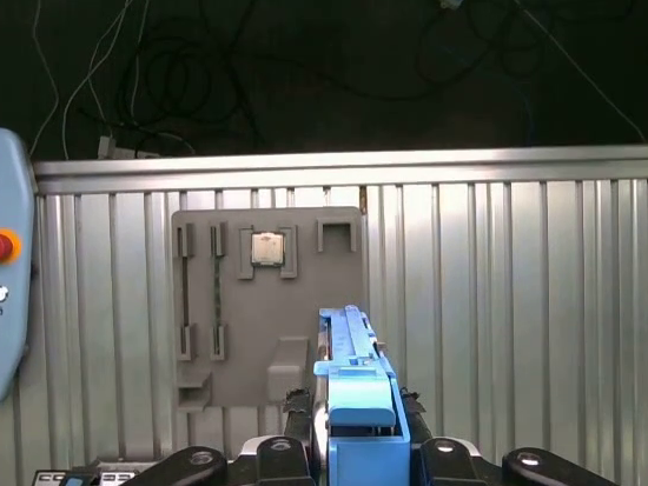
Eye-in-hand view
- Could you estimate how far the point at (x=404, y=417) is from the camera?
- Close to 13 cm.
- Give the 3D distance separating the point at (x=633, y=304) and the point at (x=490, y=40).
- ~105 cm
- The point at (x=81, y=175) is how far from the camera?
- 52 cm from the camera.
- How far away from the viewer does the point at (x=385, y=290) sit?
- 52 cm from the camera.
